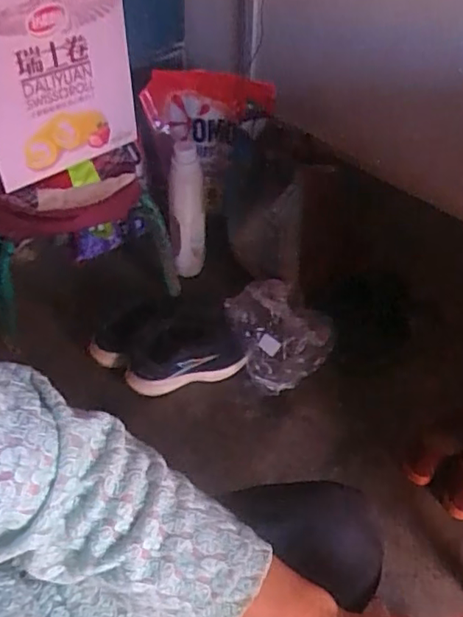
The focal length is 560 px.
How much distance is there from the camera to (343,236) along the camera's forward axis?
3.632 feet

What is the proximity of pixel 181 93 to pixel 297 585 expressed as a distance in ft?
3.159

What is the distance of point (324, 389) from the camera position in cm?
107.6

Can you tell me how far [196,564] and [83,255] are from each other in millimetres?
1035

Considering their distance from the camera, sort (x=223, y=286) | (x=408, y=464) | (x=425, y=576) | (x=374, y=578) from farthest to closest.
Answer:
(x=223, y=286)
(x=408, y=464)
(x=425, y=576)
(x=374, y=578)

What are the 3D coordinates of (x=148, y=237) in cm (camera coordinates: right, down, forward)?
(-17.4, -15.1, 124.1)

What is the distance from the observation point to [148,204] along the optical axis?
3.448ft

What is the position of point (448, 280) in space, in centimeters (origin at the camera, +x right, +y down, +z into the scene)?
(43.9, -5.5, 110.0)

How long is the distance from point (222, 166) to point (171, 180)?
0.119 metres

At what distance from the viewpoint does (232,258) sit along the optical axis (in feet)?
4.125

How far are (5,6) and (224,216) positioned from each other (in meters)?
0.546

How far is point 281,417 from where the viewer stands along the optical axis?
1.050m

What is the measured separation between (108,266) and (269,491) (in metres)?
0.890

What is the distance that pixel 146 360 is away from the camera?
102.7 centimetres

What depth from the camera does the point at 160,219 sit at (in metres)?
1.071

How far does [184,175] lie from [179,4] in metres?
0.364

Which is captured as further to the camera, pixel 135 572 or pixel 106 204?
pixel 106 204

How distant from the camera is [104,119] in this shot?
1.008 meters

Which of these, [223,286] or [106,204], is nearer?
[106,204]

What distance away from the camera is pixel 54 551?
1.226ft

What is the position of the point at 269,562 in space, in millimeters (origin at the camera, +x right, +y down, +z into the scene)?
(27, 172, 373)

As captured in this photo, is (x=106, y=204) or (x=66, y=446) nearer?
(x=66, y=446)

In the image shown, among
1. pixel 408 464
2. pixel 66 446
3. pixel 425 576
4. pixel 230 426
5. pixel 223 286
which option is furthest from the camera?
pixel 223 286
